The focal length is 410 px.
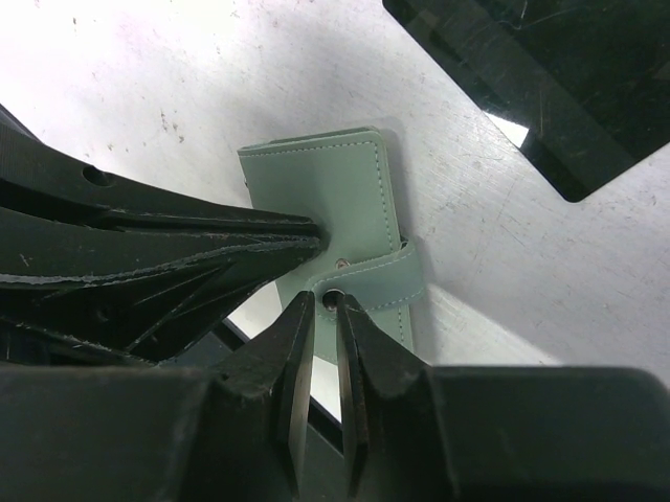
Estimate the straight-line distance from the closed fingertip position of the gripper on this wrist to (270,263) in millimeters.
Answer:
26

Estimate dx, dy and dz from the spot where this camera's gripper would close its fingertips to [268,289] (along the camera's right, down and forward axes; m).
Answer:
(-0.034, 0.004, 0.090)

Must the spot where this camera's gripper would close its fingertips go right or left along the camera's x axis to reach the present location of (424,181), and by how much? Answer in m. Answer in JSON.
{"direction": "right", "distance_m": 0.035}

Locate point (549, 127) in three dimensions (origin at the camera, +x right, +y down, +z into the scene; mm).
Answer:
(59, -34, 112)

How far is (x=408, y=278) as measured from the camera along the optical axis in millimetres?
151

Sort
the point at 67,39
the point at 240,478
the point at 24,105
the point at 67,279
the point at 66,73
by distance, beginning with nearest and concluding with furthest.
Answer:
the point at 240,478
the point at 67,279
the point at 67,39
the point at 66,73
the point at 24,105

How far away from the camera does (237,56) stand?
179 mm

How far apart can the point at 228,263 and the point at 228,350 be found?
0.184 meters

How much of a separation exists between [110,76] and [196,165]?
0.090 meters

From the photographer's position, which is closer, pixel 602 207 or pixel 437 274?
pixel 602 207

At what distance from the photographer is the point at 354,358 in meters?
0.087

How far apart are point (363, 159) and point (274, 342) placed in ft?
0.248

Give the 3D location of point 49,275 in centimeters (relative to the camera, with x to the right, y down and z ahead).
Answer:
(-7.0, 0.6, 10.0)

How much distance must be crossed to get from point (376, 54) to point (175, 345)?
0.131 metres

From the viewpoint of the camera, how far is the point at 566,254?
12.3cm

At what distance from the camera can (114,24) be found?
23.0 cm

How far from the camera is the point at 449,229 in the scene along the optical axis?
0.479ft

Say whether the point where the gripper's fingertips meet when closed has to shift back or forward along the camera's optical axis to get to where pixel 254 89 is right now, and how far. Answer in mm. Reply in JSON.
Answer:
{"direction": "forward", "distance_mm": 31}

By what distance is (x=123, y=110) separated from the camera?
264 millimetres

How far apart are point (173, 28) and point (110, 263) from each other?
0.141 meters

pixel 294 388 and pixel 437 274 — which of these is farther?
pixel 437 274

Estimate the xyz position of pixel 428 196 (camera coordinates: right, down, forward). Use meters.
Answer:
(0.034, -0.019, 0.146)

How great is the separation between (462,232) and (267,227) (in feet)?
0.229

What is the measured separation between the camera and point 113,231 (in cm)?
11.9

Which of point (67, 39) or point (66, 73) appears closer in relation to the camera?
point (67, 39)

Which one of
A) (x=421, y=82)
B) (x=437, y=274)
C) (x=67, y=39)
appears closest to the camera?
(x=421, y=82)

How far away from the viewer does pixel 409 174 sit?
14.7 centimetres
